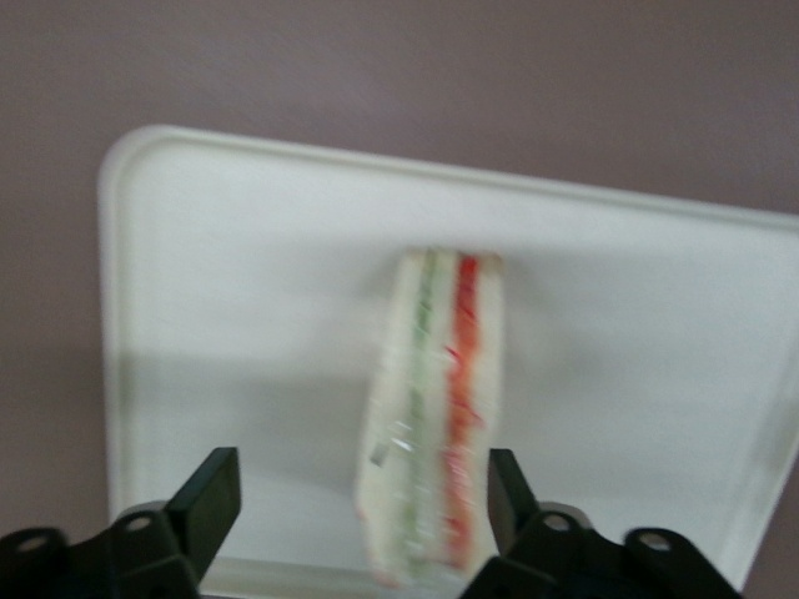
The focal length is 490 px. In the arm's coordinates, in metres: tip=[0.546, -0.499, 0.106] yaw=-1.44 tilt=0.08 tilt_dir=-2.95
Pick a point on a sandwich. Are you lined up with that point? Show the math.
Sandwich: pixel (436, 412)
Where the gripper would land: (375, 387)
Gap right in the image ≈ 0.027 m
Gap up in the image ≈ -0.005 m
Image right, in the arm's axes = (cos(yaw), sin(yaw)) = (cos(-1.44), sin(-1.44)) = (0.130, -0.991)
Image up, in the arm's axes = (-sin(yaw), cos(yaw)) = (0.991, 0.130)
Move = gap right × image right + gap up × image up = 0.027 × (0.130, -0.991) + (-0.005) × (0.991, 0.130) = (-0.001, -0.027) m
New position = tip + move = (0.546, -0.499) + (-0.001, -0.027) = (0.545, -0.526) m
Distance to move = √((-0.001)² + (-0.027)²) = 0.027 m
Lined up (within 0.02 m)? 0.027 ≥ 0.02, so no
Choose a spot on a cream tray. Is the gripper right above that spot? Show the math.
Cream tray: pixel (226, 300)
Where the gripper would land: (375, 387)
Gap right in the image ≈ -0.079 m
Gap up in the image ≈ 0.034 m
Image right, in the arm's axes = (cos(yaw), sin(yaw)) = (cos(-1.44), sin(-1.44)) = (0.130, -0.991)
Image up, in the arm's axes = (-sin(yaw), cos(yaw)) = (0.991, 0.130)
Move = gap right × image right + gap up × image up = -0.079 × (0.130, -0.991) + 0.034 × (0.991, 0.130) = (0.023, 0.083) m
New position = tip + move = (0.546, -0.499) + (0.023, 0.083) = (0.569, -0.416) m
Distance to move = √(0.023² + 0.083²) = 0.086 m
Lined up (within 0.02 m)? 0.086 ≥ 0.02, so no
